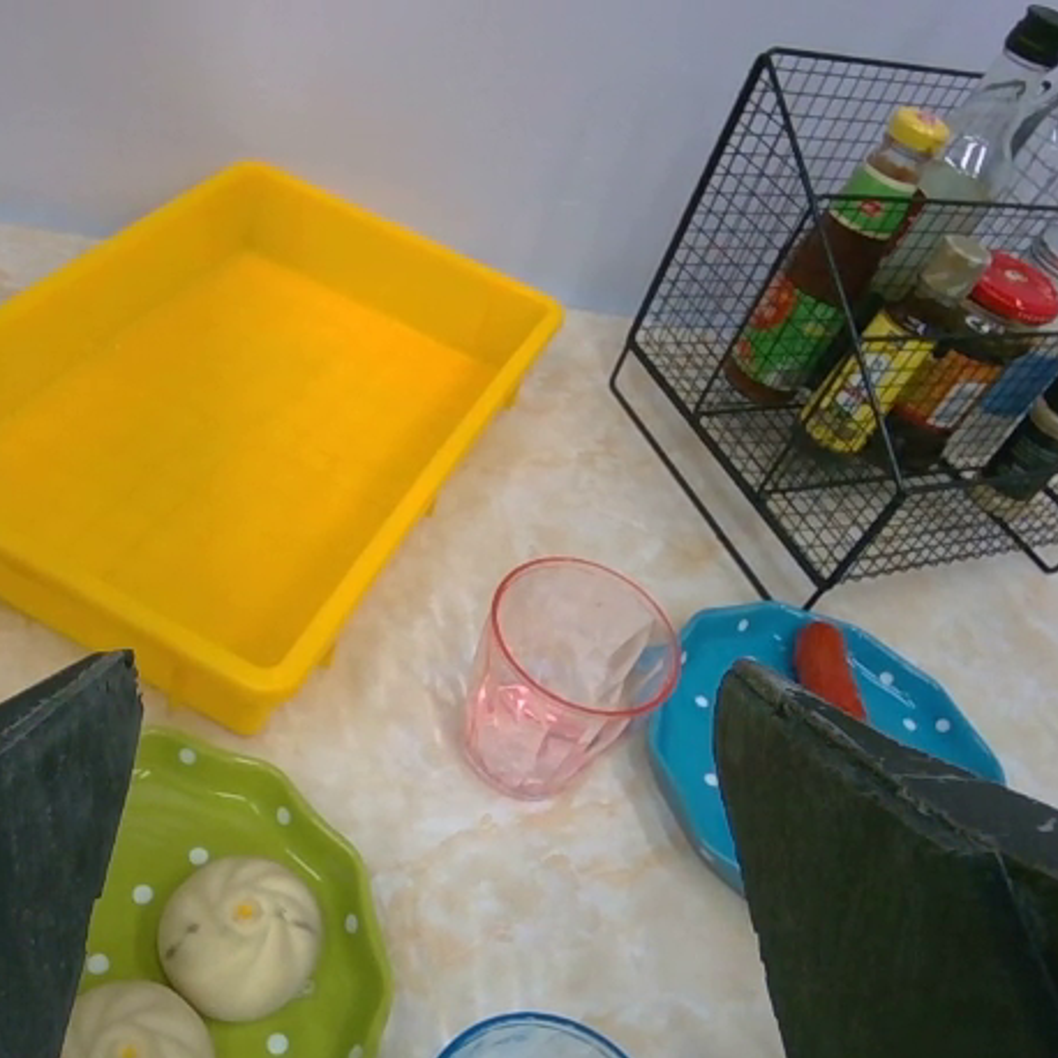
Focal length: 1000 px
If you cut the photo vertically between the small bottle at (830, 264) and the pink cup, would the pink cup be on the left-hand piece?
yes
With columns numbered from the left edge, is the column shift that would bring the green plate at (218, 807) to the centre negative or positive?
positive
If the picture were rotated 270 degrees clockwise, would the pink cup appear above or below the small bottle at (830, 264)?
below
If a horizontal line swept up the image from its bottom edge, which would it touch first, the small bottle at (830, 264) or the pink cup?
the pink cup
